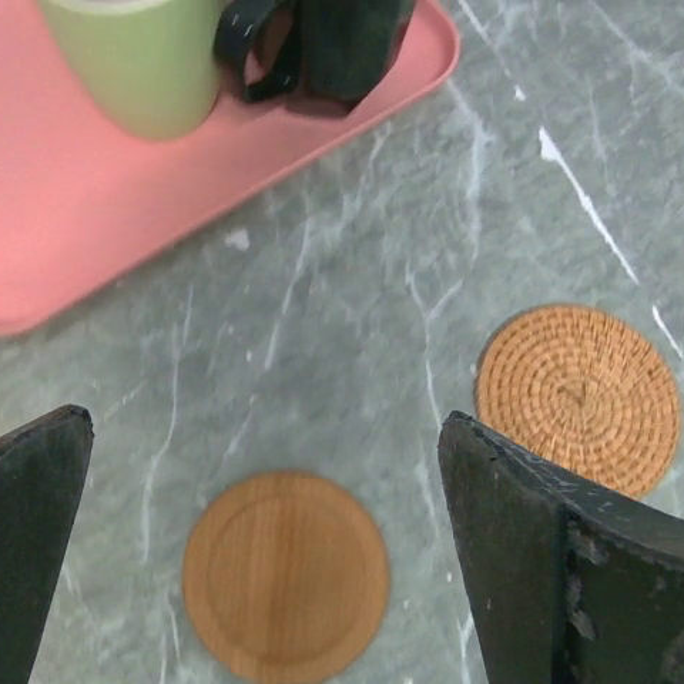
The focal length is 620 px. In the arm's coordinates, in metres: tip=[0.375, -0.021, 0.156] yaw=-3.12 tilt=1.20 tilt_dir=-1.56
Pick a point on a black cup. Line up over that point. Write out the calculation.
Black cup: pixel (335, 56)
Going straight down, the gripper lands at: (270, 476)
Error right in the image ≈ 0.028 m
Error up in the image ≈ 0.177 m
Image right, in the arm's axes = (cos(yaw), sin(yaw)) = (cos(-3.12), sin(-3.12)) = (-1.000, -0.022)
Image up, in the arm's axes = (-sin(yaw), cos(yaw)) = (0.022, -1.000)
Move = error right × image right + error up × image up = 0.028 × (-1.000, -0.022) + 0.177 × (0.022, -1.000) = (-0.024, -0.178) m
Target = tip + move = (0.375, -0.021) + (-0.024, -0.178) = (0.351, -0.199) m
Distance to move = √((-0.024)² + (-0.178)²) = 0.180 m
Lined up before the move (within 0.02 m)? 0.180 ≥ 0.02, so no
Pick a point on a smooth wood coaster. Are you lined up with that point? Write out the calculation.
Smooth wood coaster: pixel (285, 559)
Going straight down, the gripper lands at: (270, 476)
Error right in the image ≈ 0.007 m
Error up in the image ≈ -0.036 m
Image right, in the arm's axes = (cos(yaw), sin(yaw)) = (cos(-3.12), sin(-3.12)) = (-1.000, -0.022)
Image up, in the arm's axes = (-sin(yaw), cos(yaw)) = (0.022, -1.000)
Move = error right × image right + error up × image up = 0.007 × (-1.000, -0.022) + (-0.036) × (0.022, -1.000) = (-0.008, 0.036) m
Target = tip + move = (0.375, -0.021) + (-0.008, 0.036) = (0.367, 0.015) m
Distance to move = √((-0.008)² + 0.036²) = 0.037 m
Lined up (within 0.02 m)? 0.037 ≥ 0.02, so no
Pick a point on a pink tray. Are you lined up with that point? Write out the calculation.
Pink tray: pixel (33, 200)
Going straight down, the gripper lands at: (270, 476)
Error right in the image ≈ -0.124 m
Error up in the image ≈ 0.139 m
Image right, in the arm's axes = (cos(yaw), sin(yaw)) = (cos(-3.12), sin(-3.12)) = (-1.000, -0.022)
Image up, in the arm's axes = (-sin(yaw), cos(yaw)) = (0.022, -1.000)
Move = error right × image right + error up × image up = -0.124 × (-1.000, -0.022) + 0.139 × (0.022, -1.000) = (0.127, -0.136) m
Target = tip + move = (0.375, -0.021) + (0.127, -0.136) = (0.502, -0.157) m
Distance to move = √(0.127² + (-0.136)²) = 0.186 m
Lined up (within 0.02 m)? 0.186 ≥ 0.02, so no
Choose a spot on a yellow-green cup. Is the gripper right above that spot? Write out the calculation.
Yellow-green cup: pixel (134, 43)
Going straight down, the gripper lands at: (270, 476)
Error right in the image ≈ -0.055 m
Error up in the image ≈ 0.158 m
Image right, in the arm's axes = (cos(yaw), sin(yaw)) = (cos(-3.12), sin(-3.12)) = (-1.000, -0.022)
Image up, in the arm's axes = (-sin(yaw), cos(yaw)) = (0.022, -1.000)
Move = error right × image right + error up × image up = -0.055 × (-1.000, -0.022) + 0.158 × (0.022, -1.000) = (0.058, -0.157) m
Target = tip + move = (0.375, -0.021) + (0.058, -0.157) = (0.433, -0.178) m
Distance to move = √(0.058² + (-0.157)²) = 0.167 m
Lined up (within 0.02 m)? 0.167 ≥ 0.02, so no
